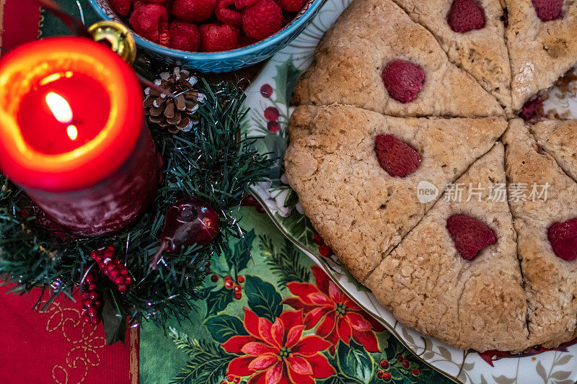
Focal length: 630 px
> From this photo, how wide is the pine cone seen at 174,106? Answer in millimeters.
Approx. 30 millimeters
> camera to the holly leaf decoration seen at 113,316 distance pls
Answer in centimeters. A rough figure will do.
Approx. 29 centimeters
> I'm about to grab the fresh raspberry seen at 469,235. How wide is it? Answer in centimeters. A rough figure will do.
Approx. 2 centimeters
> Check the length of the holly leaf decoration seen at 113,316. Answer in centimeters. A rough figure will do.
Approx. 3 centimeters
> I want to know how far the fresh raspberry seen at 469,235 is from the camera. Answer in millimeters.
Approx. 324 millimeters
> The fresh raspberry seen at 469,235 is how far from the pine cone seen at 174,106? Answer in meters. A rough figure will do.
Approx. 0.16 meters
